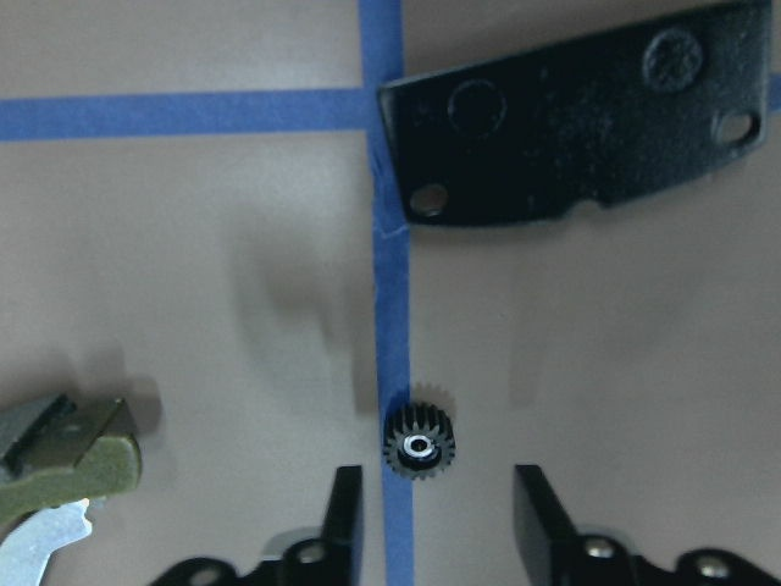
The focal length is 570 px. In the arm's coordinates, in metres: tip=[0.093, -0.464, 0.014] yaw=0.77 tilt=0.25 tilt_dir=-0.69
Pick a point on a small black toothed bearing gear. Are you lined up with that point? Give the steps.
Small black toothed bearing gear: pixel (419, 448)
Going straight down, the gripper lands at: (433, 471)
Error right in the image ≈ -0.004 m
Error up in the image ≈ 0.007 m
Image right, in the arm's axes = (cos(yaw), sin(yaw)) = (cos(0.77), sin(0.77)) = (0.718, 0.696)
Image up, in the arm's axes = (-sin(yaw), cos(yaw)) = (-0.696, 0.718)
Move = error right · image right + error up · image up = -0.004 · (0.718, 0.696) + 0.007 · (-0.696, 0.718) = (-0.008, 0.002) m
Goal = tip + move = (0.093, -0.464) + (-0.008, 0.002) = (0.085, -0.462) m
Length of the move = √((-0.008)² + 0.002²) = 0.008 m
Lined up (within 0.02 m)? 0.008 < 0.02, so yes
